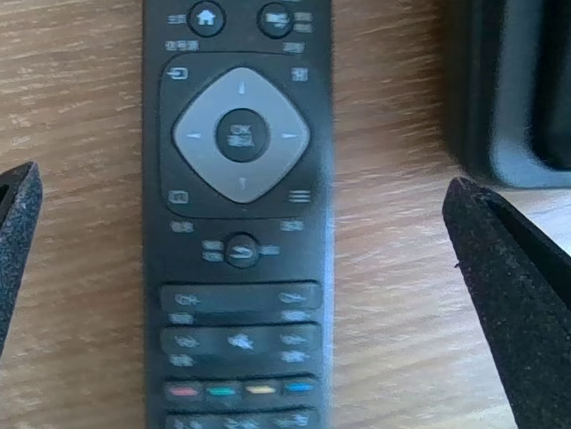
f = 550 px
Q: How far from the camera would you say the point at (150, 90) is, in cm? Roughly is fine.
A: Approx. 14 cm
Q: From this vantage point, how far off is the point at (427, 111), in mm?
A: Approx. 179 mm
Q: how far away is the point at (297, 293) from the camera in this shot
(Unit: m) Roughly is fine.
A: Approx. 0.15 m
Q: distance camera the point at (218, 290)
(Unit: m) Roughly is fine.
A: Approx. 0.15 m
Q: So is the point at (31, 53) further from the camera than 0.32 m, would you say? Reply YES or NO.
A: NO
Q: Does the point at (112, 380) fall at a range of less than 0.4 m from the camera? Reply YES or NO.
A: YES
